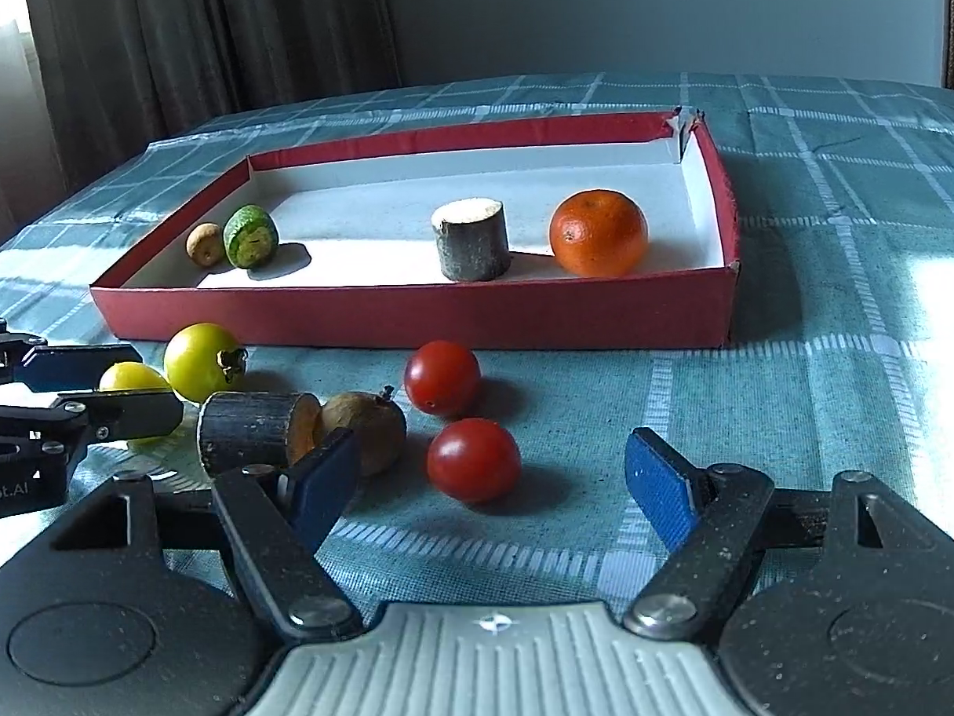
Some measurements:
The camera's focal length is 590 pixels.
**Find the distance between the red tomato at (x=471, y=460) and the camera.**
0.156 metres

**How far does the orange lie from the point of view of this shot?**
0.242 metres

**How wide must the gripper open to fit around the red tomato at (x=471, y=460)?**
0.026 metres

